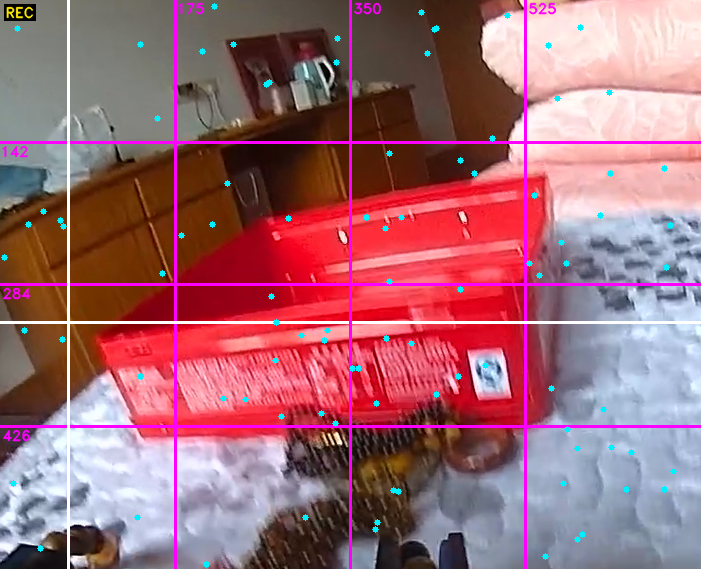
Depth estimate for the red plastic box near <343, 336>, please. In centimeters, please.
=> 25.0
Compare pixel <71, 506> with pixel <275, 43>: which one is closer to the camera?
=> pixel <71, 506>
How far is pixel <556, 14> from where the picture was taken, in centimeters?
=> 94.2
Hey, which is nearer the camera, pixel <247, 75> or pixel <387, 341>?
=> pixel <387, 341>
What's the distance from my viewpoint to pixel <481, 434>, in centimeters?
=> 22.9
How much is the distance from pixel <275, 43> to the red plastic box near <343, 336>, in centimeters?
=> 297.8
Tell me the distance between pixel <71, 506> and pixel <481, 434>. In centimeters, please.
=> 22.2
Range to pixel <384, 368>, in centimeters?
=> 24.9
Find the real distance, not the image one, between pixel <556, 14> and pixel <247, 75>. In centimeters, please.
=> 207.2
